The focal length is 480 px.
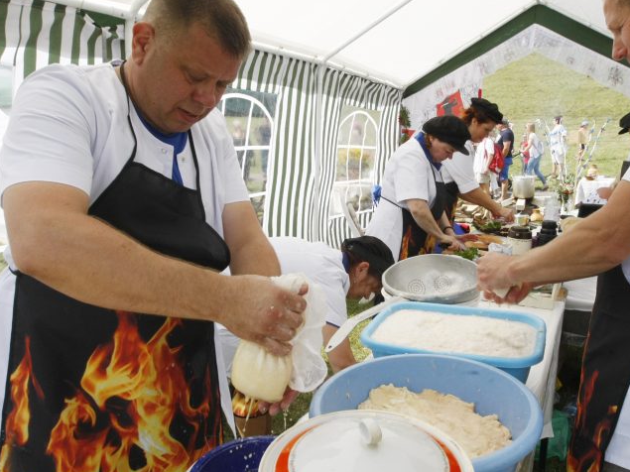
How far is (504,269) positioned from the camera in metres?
1.47

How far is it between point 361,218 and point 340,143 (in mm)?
1341

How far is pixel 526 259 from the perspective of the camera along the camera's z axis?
139 cm

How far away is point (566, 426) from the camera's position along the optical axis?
2775 millimetres

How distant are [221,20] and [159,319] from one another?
745 millimetres

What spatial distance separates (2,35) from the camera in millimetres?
2876

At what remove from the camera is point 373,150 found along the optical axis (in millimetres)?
8232

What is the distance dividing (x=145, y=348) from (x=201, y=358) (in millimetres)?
200

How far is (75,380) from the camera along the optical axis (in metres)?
1.24

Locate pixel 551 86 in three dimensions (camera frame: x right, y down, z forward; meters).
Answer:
(12.58, -7.95, 24.69)

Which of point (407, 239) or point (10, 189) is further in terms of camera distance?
point (407, 239)

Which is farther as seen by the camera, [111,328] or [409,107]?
[409,107]

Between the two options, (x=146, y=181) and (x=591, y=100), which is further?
(x=591, y=100)

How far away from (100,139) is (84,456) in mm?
771

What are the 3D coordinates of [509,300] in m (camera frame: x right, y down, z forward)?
(0.73, 0.24, 1.74)

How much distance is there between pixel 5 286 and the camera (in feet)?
4.46

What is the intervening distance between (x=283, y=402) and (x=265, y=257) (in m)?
0.45

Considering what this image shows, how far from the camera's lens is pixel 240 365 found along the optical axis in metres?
1.10

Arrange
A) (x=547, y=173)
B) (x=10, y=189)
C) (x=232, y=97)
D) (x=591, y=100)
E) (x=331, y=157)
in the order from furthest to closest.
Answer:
(x=591, y=100) → (x=547, y=173) → (x=331, y=157) → (x=232, y=97) → (x=10, y=189)

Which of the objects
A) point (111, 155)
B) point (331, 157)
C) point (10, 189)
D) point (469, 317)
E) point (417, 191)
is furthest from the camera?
point (331, 157)

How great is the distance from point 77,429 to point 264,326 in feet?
2.06

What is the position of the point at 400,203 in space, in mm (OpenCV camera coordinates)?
(715, -265, 3962)

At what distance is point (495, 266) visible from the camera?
153cm
